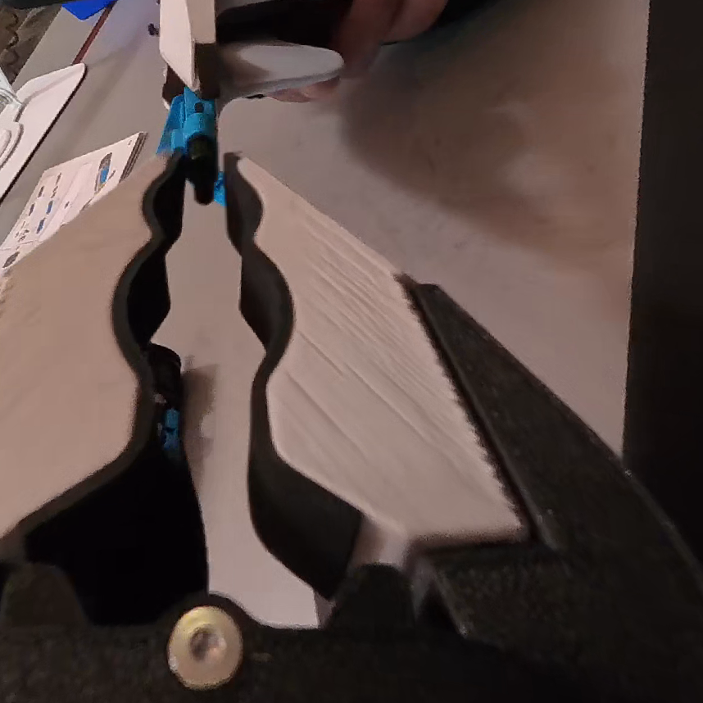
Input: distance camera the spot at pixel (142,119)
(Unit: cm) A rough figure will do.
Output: 42 centimeters
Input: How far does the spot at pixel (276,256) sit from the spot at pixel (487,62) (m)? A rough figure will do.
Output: 0.20 meters
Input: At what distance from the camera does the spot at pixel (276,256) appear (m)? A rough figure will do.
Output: 0.10 meters
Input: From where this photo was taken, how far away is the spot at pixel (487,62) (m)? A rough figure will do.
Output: 0.26 meters
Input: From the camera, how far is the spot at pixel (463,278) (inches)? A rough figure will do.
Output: 9 inches
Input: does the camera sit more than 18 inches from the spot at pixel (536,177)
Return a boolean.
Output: False
